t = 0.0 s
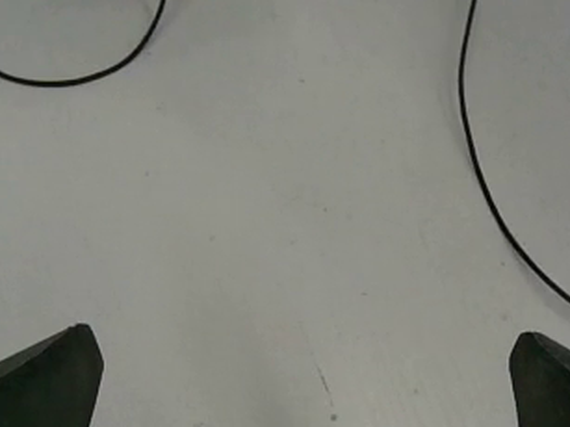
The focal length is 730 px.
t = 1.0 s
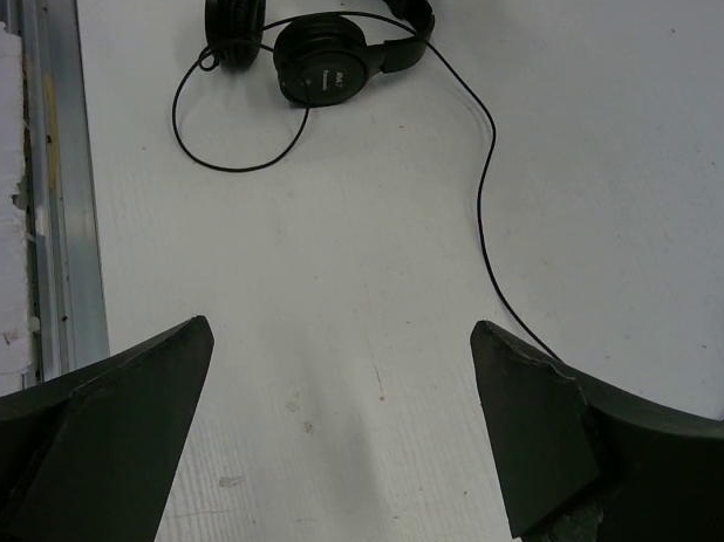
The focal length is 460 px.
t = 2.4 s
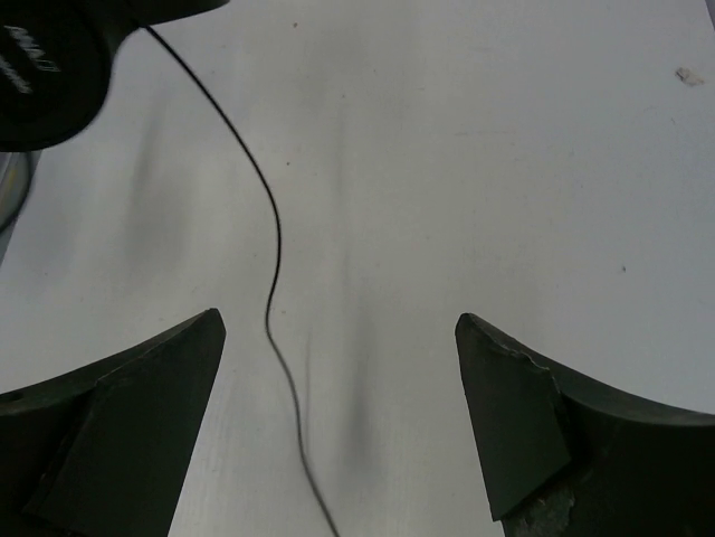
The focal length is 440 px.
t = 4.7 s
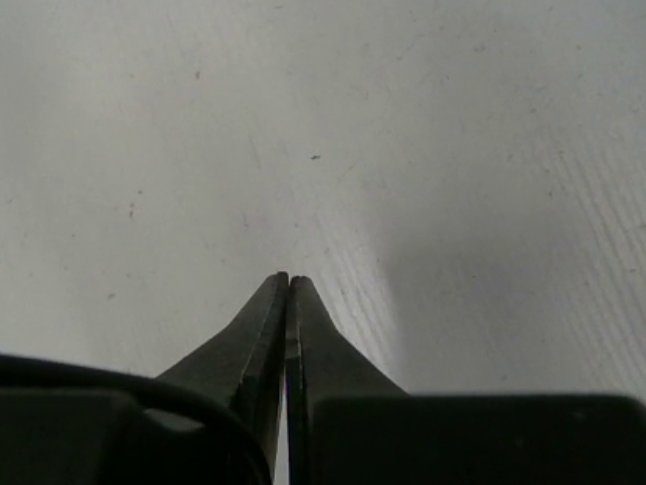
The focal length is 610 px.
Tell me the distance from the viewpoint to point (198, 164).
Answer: 21.9 cm
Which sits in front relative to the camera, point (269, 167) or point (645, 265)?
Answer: Point (645, 265)
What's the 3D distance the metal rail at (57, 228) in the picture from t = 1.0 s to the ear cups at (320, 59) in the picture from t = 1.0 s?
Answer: 21.0 cm
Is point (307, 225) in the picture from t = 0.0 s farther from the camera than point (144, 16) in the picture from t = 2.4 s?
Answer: Yep
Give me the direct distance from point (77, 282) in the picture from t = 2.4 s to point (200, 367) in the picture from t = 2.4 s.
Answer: 28.1 cm
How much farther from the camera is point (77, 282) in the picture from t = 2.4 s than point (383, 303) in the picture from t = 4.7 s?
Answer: 14.9 cm
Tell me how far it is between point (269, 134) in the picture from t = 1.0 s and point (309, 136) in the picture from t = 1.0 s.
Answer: 3.1 cm
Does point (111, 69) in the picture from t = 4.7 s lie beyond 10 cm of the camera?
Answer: Yep
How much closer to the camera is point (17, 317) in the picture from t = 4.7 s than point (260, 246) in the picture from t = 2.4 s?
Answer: 12.4 cm
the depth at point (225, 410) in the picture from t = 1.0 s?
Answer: 26.8 cm
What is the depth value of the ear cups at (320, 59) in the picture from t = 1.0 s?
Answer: 31.6 cm
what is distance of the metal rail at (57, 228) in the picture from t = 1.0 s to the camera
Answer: 30.1 cm
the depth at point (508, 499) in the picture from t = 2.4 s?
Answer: 10.2 cm
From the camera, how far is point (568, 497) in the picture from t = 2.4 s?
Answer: 7.4 cm
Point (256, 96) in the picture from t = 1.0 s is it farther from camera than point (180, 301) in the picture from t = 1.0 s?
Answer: Yep
